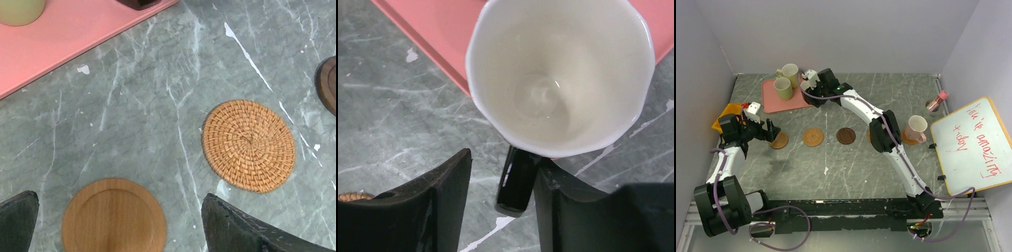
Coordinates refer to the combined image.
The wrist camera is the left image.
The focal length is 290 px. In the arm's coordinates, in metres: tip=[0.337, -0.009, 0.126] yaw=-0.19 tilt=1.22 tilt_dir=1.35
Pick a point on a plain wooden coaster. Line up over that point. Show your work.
Plain wooden coaster: pixel (113, 230)
Spot straight below the gripper: (110, 223)
Gap right in the image ≈ 0.003 m
Gap up in the image ≈ -0.006 m
Image right, in the arm's axes = (cos(yaw), sin(yaw)) = (cos(-0.19), sin(-0.19)) = (0.982, -0.189)
Image up, in the arm's axes = (-sin(yaw), cos(yaw)) = (0.189, 0.982)
Move = gap right * image right + gap up * image up = 0.003 * (0.982, -0.189) + (-0.006) * (0.189, 0.982) = (0.002, -0.006) m
Target = tip + move = (0.337, -0.009) + (0.002, -0.006) = (0.339, -0.015) m
Distance to move = sqrt(0.002^2 + (-0.006)^2) = 0.006 m
Lined up before the move (within 0.02 m)? 0.006 < 0.02, so yes
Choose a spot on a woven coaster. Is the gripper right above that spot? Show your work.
Woven coaster: pixel (248, 145)
Spot straight below the gripper: (110, 223)
Gap right in the image ≈ 0.136 m
Gap up in the image ≈ 0.080 m
Image right, in the arm's axes = (cos(yaw), sin(yaw)) = (cos(-0.19), sin(-0.19)) = (0.982, -0.189)
Image up, in the arm's axes = (-sin(yaw), cos(yaw)) = (0.189, 0.982)
Move = gap right * image right + gap up * image up = 0.136 * (0.982, -0.189) + 0.080 * (0.189, 0.982) = (0.149, 0.053) m
Target = tip + move = (0.337, -0.009) + (0.149, 0.053) = (0.486, 0.044) m
Distance to move = sqrt(0.149^2 + 0.053^2) = 0.158 m
Lined up (within 0.02 m)? 0.158 >= 0.02, so no
